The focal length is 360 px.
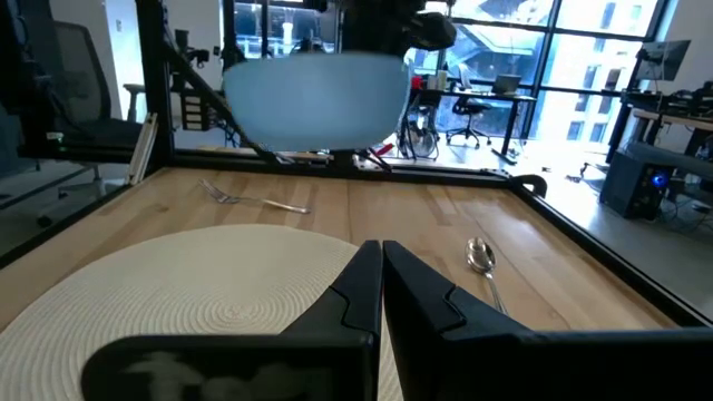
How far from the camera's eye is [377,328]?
0.061m

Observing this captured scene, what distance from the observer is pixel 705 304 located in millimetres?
1926

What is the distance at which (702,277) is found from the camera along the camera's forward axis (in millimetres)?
2195

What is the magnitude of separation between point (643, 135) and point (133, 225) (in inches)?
168.78

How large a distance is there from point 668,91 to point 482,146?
1.885m

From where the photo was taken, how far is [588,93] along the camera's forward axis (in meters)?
4.276

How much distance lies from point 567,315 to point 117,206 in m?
0.615

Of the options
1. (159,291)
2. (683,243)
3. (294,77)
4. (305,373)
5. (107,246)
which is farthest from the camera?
(683,243)

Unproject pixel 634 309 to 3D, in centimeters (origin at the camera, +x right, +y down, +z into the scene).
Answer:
(31.7, 12.5, 40.6)

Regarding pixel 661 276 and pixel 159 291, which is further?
pixel 661 276

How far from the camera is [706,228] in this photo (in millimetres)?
2946

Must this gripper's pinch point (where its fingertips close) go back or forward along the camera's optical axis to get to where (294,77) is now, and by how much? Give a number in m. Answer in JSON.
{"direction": "forward", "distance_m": 0.157}

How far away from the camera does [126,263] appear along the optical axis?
40.3cm

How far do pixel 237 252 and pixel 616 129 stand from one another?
4.446 meters

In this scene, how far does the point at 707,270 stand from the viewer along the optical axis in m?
2.292

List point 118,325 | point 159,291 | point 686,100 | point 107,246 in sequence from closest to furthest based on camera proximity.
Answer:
point 118,325, point 159,291, point 107,246, point 686,100

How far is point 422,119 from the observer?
416.1 cm

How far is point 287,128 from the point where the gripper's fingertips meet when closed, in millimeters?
199

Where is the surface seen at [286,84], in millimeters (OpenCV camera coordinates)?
(-50, -85, 269)

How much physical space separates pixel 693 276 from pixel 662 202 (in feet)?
3.869

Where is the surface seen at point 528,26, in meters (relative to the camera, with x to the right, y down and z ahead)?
(1.981, -1.961, 4.086)

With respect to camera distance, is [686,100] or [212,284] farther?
[686,100]

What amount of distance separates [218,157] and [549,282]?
0.650 meters

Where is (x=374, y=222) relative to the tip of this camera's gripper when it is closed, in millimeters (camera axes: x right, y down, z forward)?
(22, 18, 461)

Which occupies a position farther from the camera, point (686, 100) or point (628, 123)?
point (628, 123)

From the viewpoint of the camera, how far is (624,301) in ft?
1.373

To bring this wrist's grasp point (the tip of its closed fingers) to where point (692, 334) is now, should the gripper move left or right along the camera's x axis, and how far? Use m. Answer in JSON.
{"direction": "right", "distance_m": 0.023}
